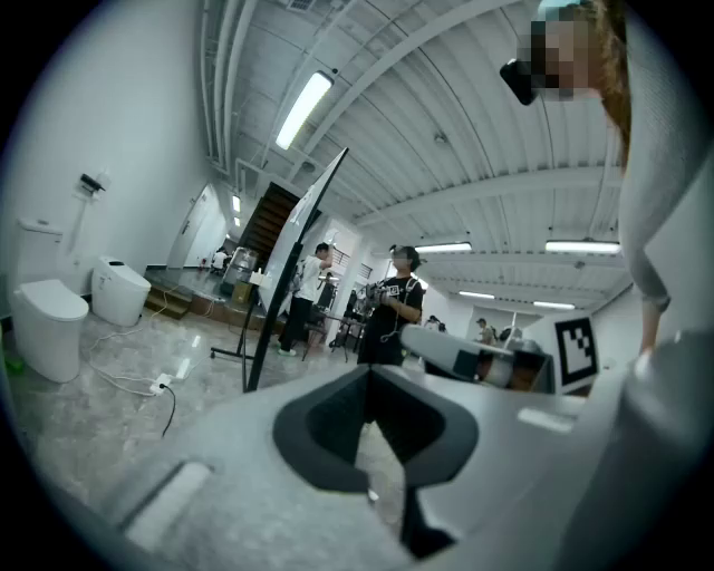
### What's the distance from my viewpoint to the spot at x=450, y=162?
150 cm, roughly.

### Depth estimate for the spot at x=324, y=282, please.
About 361 cm from the camera.

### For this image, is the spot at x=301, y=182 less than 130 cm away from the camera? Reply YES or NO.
NO

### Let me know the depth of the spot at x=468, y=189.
Roughly 167 cm.

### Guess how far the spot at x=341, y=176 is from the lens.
235 cm, roughly.

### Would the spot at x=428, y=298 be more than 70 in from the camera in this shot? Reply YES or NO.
YES

